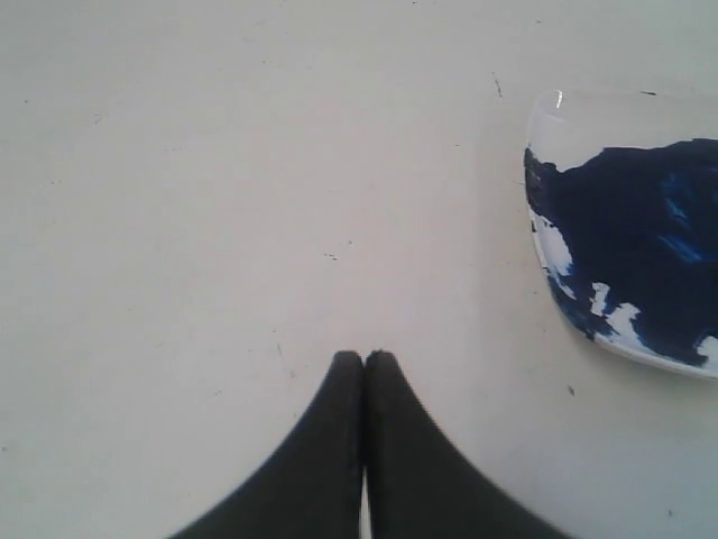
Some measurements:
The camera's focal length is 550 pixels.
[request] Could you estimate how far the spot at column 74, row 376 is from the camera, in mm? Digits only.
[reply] 274
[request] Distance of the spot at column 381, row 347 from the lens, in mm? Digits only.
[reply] 277
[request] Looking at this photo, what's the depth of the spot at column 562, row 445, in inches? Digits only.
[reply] 9
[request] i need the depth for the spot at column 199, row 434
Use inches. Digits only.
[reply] 10
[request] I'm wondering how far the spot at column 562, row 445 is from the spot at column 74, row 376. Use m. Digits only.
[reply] 0.23
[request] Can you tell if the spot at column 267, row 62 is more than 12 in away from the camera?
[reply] Yes
